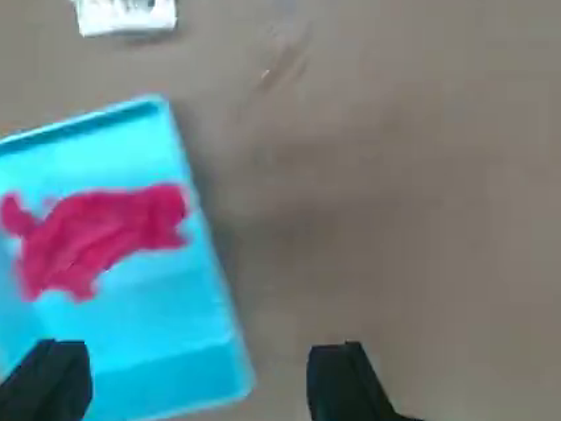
How far off is the rag near (95, 232) from pixel (508, 285)? -> approximately 49.0 centimetres
How far off is pixel (395, 168) from pixel (100, 223)? -> approximately 33.0 centimetres
How far off is pixel (255, 272) from pixel (235, 25)? -> approximately 28.0 centimetres
How far off is pixel (166, 128) from pixel (326, 177)? -> approximately 18.6 centimetres
How far back from the lens is pixel (326, 177)? -> approximately 58.3 centimetres
What's the depth to the rag near (95, 232)? -> approximately 52.5 centimetres
Is pixel (508, 285) nearer the camera than pixel (235, 25) is? Reply YES or NO. -> NO
